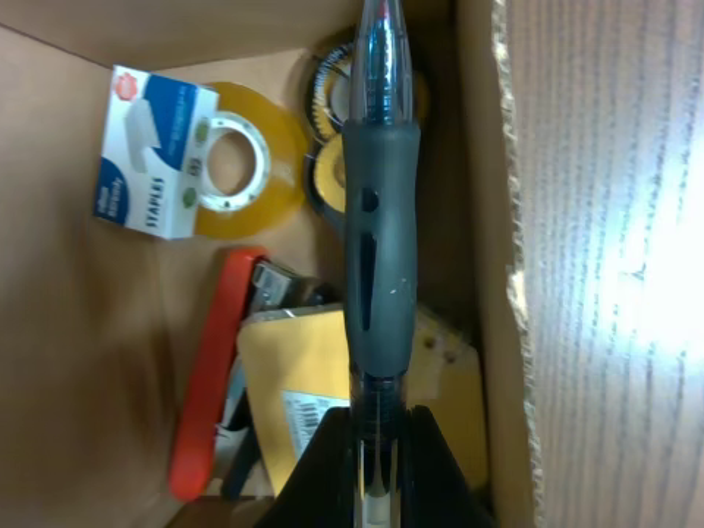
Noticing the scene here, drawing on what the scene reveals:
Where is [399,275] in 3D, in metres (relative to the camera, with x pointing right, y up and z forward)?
(0.008, -0.002, 0.077)

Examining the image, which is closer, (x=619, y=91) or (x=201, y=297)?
(x=619, y=91)

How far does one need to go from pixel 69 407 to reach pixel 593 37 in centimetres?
21.1

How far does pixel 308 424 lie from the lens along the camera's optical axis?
163mm

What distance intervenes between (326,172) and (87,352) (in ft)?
0.322

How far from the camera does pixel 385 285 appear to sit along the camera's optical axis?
0.076m

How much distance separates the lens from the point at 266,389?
0.162 m

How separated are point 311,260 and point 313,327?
32mm

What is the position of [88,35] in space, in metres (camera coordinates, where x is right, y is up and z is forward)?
(-0.080, 0.070, 0.149)

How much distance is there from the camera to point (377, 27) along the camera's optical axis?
0.067 m

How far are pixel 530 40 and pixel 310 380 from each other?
0.461 feet

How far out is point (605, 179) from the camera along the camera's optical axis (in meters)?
0.165

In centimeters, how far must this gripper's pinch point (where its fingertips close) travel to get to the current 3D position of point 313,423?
7.3

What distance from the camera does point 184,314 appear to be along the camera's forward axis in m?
0.197

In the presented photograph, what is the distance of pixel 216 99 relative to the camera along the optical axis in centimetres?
15.9

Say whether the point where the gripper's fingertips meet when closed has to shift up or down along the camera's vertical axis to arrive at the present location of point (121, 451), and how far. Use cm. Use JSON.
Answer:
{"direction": "down", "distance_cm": 3.2}

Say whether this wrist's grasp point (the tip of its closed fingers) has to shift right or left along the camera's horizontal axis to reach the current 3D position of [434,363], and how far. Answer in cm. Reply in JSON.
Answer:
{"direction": "right", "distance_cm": 2.4}

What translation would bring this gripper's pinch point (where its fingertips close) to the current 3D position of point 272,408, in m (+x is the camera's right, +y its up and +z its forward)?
(-0.031, -0.015, 0.068)

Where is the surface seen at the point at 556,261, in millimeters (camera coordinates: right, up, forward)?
(75, 1, 171)

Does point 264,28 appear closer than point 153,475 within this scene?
Yes

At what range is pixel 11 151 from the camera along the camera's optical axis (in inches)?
5.37

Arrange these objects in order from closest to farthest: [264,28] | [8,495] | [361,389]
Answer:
1. [361,389]
2. [8,495]
3. [264,28]

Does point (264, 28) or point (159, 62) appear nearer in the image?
point (264, 28)

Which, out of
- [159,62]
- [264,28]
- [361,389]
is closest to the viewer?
[361,389]

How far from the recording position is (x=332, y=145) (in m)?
0.156

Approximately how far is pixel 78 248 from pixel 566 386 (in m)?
0.178

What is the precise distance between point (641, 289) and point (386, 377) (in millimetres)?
131
